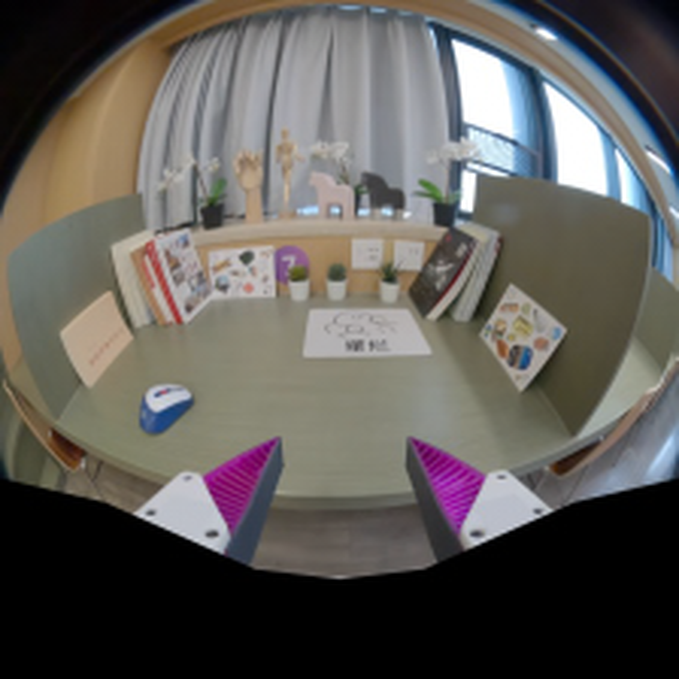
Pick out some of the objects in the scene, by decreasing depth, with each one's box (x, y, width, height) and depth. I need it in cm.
book: [209, 246, 67, 54]; 72.4 cm
purple round sign: [276, 246, 33, 39]; 71.9 cm
small potted plant: [288, 264, 21, 36]; 71.4 cm
small potted plant: [327, 264, 19, 36]; 70.1 cm
pink horse figurine: [309, 173, 46, 48]; 70.0 cm
small potted plant: [379, 261, 21, 42]; 69.8 cm
black horse figurine: [361, 173, 45, 39]; 69.7 cm
wooden mannequin figure: [276, 130, 30, 88]; 69.3 cm
white orchid plant: [309, 139, 55, 55]; 68.8 cm
white orchid plant: [158, 155, 69, 51]; 68.0 cm
book: [409, 230, 67, 88]; 63.2 cm
book: [155, 227, 57, 97]; 62.7 cm
wooden mannequin figure: [233, 152, 31, 72]; 61.9 cm
book: [452, 221, 48, 100]; 61.1 cm
sticker-covered white board: [303, 309, 127, 49]; 58.7 cm
book: [112, 230, 43, 97]; 54.5 cm
white orchid plant: [415, 136, 67, 67]; 50.5 cm
book: [482, 285, 85, 106]; 45.4 cm
blue and white mouse: [139, 385, 55, 48]; 33.3 cm

